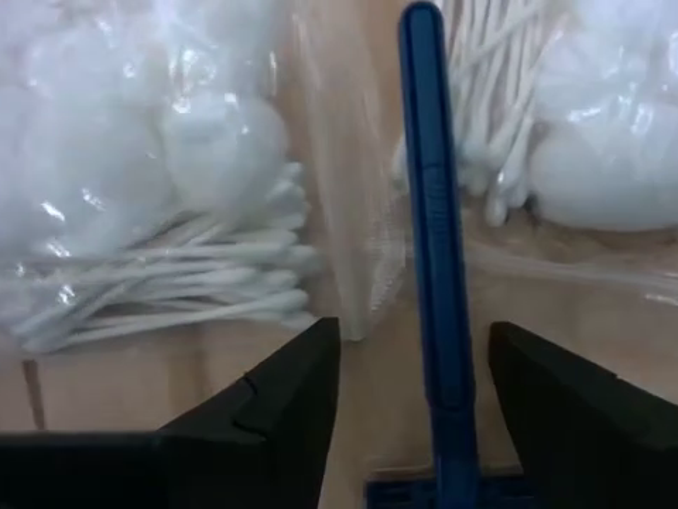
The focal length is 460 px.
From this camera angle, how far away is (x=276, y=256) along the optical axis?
0.332 feet

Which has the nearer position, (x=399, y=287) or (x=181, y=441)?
(x=181, y=441)

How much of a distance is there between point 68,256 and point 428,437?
8.8 cm

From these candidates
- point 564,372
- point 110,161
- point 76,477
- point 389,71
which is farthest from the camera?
point 389,71

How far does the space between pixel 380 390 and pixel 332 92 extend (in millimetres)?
77

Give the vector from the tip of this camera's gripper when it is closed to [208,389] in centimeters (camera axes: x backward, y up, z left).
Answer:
(-0.6, -1.3, 5.1)

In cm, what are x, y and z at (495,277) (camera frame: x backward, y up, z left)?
(-10.9, -0.6, -3.8)

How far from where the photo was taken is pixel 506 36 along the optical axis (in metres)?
0.101

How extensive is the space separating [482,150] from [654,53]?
3.9 cm

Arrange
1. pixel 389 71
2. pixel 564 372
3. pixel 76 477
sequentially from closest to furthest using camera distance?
pixel 76 477, pixel 564 372, pixel 389 71

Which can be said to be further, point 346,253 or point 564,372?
point 346,253

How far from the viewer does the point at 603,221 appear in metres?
0.101

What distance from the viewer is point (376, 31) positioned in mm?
122

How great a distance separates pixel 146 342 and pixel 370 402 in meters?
0.058

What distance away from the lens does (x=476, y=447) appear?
0.307ft

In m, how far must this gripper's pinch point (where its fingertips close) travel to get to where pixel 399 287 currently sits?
0.013

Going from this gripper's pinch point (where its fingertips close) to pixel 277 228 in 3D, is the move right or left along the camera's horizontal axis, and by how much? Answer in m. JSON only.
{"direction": "left", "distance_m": 0.032}

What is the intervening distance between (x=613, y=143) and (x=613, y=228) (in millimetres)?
21

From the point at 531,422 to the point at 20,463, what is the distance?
7.7 centimetres

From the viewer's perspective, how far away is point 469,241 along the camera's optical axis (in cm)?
11.0

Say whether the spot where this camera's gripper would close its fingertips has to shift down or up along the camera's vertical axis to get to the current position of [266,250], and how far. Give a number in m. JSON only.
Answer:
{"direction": "up", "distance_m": 0.021}

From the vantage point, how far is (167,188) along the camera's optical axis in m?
0.098

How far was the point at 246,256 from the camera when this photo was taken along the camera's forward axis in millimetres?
101

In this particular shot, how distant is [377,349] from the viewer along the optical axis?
110mm

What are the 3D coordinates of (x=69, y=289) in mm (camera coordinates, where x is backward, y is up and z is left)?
(-101, -7, 57)

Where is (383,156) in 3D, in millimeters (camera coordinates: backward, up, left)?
(-117, 25, -12)
